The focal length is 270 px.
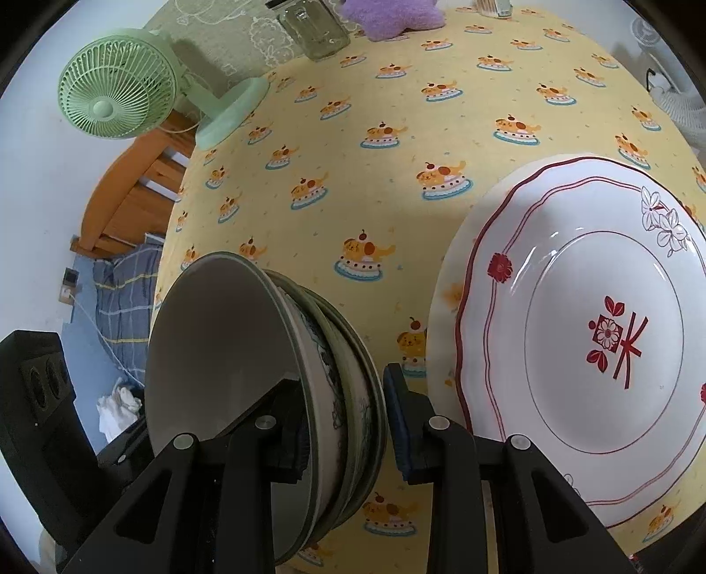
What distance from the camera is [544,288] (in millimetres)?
106

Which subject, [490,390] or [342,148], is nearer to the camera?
[490,390]

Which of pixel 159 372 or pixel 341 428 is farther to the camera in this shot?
pixel 159 372

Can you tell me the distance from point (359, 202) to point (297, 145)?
12.1 cm

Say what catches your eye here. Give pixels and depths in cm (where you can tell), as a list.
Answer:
- bowls [242,342]: 13.4 cm
- plate [596,336]
- table [397,88]: 21.1 cm

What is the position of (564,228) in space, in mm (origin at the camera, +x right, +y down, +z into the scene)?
(102, -36, 97)

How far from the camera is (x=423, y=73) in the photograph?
0.202 m

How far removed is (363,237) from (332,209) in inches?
1.62

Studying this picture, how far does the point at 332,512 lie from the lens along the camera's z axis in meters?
0.068

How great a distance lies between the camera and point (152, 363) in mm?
114

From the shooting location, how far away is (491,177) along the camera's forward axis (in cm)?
15.5

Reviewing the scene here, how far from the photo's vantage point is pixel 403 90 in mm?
207

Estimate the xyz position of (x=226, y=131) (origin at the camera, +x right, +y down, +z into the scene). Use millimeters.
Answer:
(-198, -272, 337)

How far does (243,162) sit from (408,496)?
37.4 centimetres

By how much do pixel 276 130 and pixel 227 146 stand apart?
0.106 m

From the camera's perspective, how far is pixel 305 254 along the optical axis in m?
0.209

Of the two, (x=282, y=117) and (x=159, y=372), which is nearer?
(x=159, y=372)

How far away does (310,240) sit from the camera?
0.210 metres
